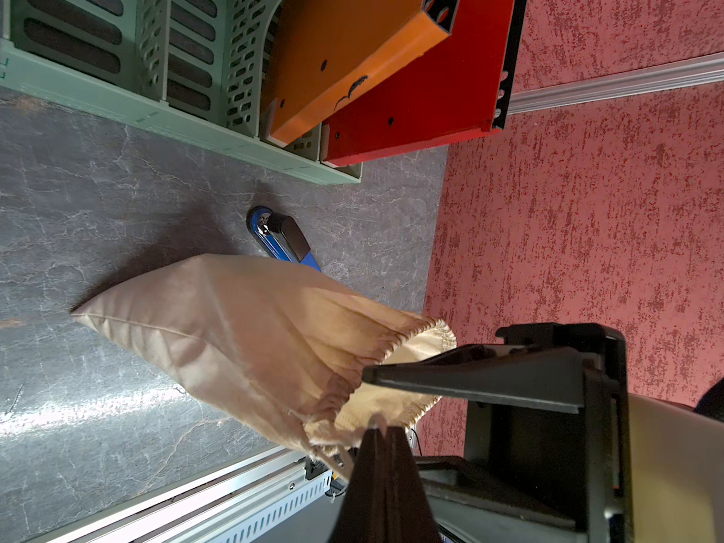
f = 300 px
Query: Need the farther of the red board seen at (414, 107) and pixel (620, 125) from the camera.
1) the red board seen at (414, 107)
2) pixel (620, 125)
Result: 2) pixel (620, 125)
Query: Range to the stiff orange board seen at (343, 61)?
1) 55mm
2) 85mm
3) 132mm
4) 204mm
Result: 4) 204mm
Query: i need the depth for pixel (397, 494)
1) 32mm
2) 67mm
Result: 2) 67mm
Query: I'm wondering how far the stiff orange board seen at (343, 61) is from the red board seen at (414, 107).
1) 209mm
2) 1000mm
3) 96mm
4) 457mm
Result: 3) 96mm
